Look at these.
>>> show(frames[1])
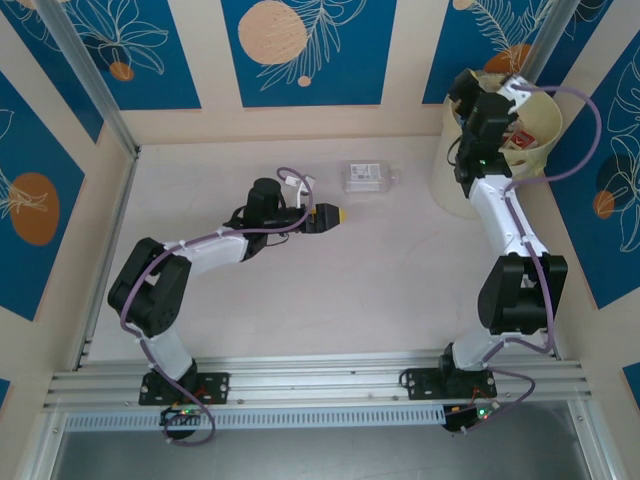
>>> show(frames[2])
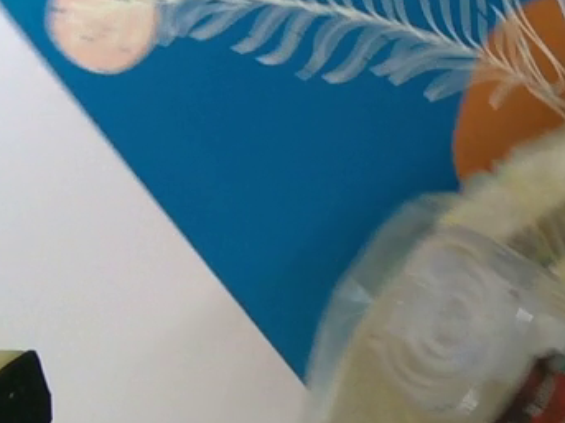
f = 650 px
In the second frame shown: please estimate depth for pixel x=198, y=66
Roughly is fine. 322 mm
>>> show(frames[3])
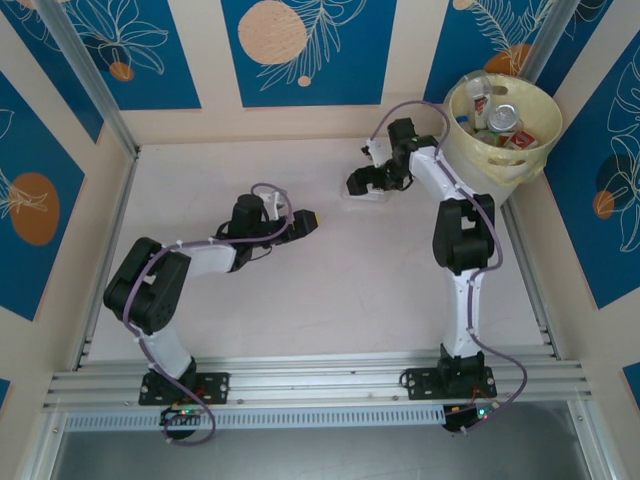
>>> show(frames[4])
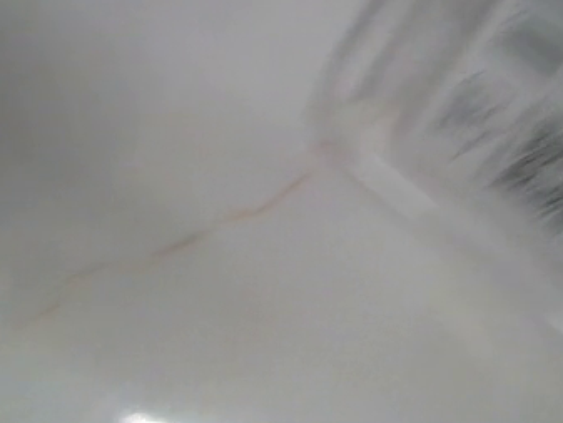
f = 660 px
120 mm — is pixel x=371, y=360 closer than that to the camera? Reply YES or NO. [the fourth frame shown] NO
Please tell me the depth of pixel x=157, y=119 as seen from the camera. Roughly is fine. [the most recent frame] 222 mm
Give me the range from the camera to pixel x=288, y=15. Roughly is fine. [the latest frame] 199 mm
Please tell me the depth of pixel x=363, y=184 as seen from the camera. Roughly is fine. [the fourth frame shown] 187 mm
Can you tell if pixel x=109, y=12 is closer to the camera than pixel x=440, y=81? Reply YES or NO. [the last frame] NO
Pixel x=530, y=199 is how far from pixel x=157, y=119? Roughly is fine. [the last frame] 122 mm
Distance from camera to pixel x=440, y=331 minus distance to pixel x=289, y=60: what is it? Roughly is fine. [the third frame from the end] -120 mm
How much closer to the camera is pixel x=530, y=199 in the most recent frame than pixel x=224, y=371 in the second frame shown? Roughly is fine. 221 mm
